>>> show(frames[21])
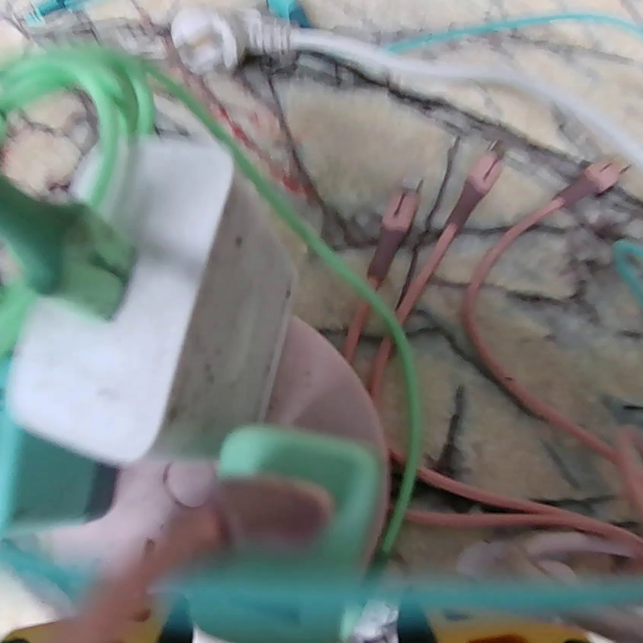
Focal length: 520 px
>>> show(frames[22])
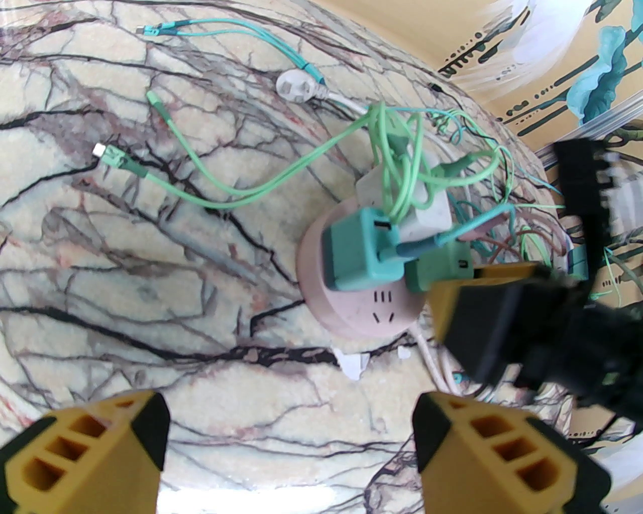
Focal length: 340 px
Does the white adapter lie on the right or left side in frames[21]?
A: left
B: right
A
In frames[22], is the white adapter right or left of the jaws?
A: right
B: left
A
